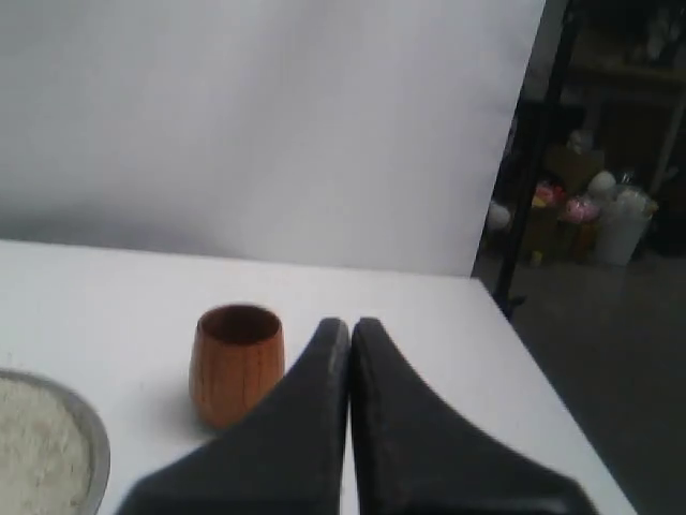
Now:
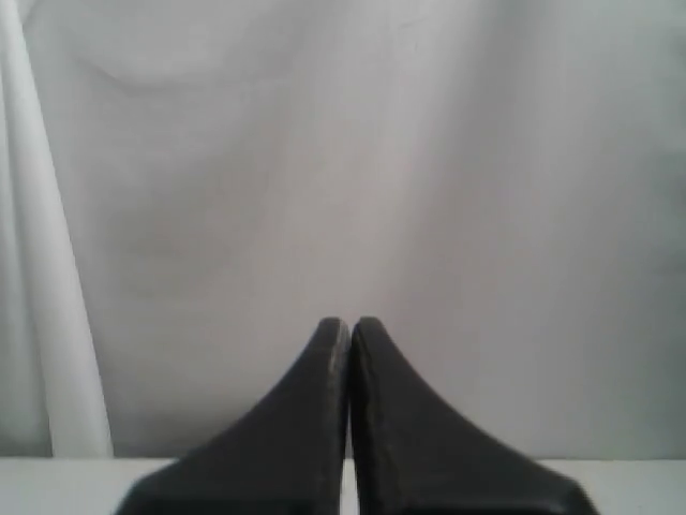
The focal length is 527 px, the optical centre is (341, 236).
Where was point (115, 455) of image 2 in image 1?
out of view
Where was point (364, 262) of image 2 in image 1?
[219, 55]
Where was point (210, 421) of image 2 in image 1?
[28, 200]
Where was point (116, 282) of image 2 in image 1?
out of view
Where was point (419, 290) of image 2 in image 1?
[268, 95]
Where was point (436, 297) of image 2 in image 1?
[283, 105]
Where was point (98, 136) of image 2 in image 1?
out of view
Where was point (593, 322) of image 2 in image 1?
[410, 150]
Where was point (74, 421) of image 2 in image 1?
out of view
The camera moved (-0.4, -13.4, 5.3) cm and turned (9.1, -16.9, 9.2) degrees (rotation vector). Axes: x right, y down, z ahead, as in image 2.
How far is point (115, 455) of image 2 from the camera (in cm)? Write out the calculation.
In image 1: out of view, so can't triangulate
Depth by eye ≈ 75.9 cm
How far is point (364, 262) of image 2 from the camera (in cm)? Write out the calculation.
In image 1: (219, 55)
Lens distortion: small
With the camera's turn undone = (219, 55) rotated by (-9.1, 16.9, -9.2) degrees = (359, 157)
Disparity in y = 157 - 262 = -105 px
Pixels from centre = 157 - 236 = -79 px
Depth = (focal length * move down - pixels from centre * move ahead) / disparity = (527 * (-13.4) - (-79) * 5.3) / (-105) = (-7061.8 - (-418.7)) / (-105) = -6643.1 / (-105) = 63.3 cm
